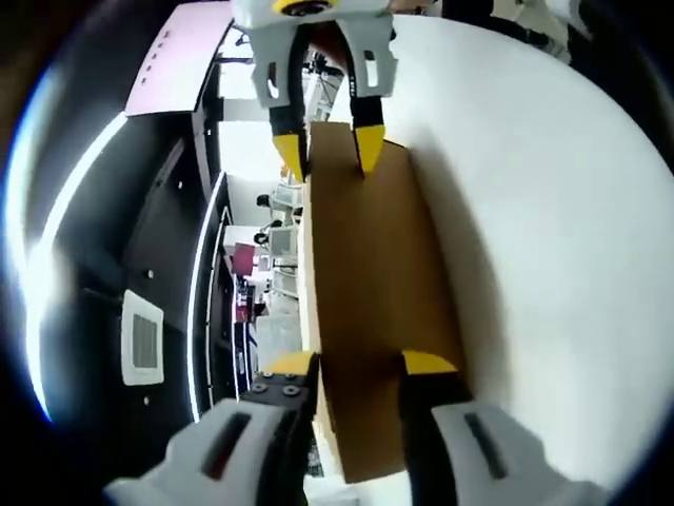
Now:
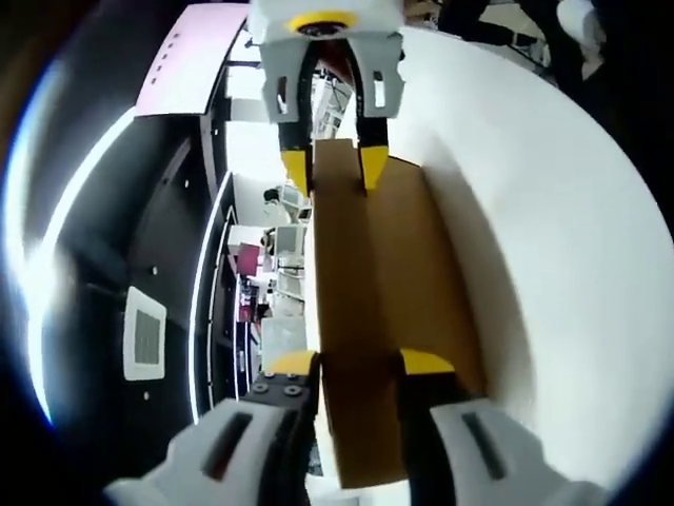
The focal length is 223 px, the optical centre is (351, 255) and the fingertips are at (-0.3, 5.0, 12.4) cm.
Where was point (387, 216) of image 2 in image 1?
[379, 202]
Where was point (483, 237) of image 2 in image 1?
[467, 224]
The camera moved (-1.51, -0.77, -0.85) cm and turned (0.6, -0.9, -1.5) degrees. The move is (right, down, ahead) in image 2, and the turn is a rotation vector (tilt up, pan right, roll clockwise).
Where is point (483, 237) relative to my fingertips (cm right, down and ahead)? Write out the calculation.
In image 1: (467, 224)
Lens distortion: too large to triangulate
Depth ≈ 16.5 cm
Right of the camera ≈ 11.3 cm
Down from the camera ≈ -1.5 cm
From the fingertips = (right, down, depth) - fingertips = (11.3, -1.5, 16.5) - (-0.3, 5.0, 12.4) = (11.6, -6.5, 4.1) cm
Between the fingers? no
